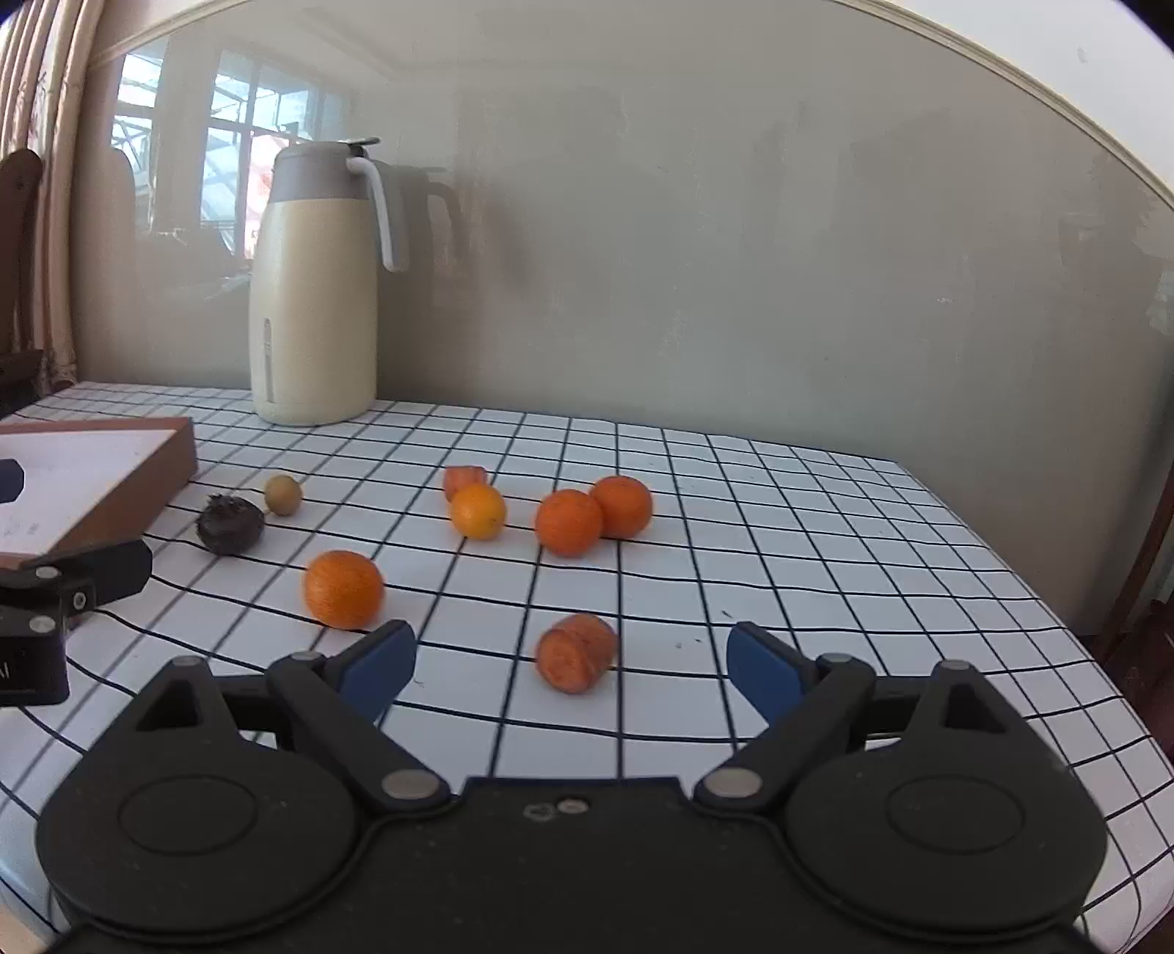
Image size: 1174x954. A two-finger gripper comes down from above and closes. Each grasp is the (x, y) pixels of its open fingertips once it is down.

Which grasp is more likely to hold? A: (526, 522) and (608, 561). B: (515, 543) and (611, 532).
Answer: A

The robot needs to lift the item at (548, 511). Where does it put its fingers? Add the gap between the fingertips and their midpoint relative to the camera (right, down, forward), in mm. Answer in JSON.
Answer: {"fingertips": [[506, 534], [626, 545]], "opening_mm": 72, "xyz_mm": [-5, 24, 329]}

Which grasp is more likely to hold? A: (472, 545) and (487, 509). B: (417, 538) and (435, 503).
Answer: A

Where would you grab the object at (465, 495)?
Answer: [[429, 525], [524, 525]]

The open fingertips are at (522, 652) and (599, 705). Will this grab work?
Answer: Yes

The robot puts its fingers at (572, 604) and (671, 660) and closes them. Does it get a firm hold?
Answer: No

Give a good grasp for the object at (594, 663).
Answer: [[510, 657], [635, 674]]

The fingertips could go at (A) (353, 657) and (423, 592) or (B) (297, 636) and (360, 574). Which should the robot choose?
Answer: B

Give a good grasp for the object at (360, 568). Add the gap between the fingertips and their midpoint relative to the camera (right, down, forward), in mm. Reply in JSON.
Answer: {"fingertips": [[271, 600], [426, 614]], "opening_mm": 82, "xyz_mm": [-112, 53, 248]}

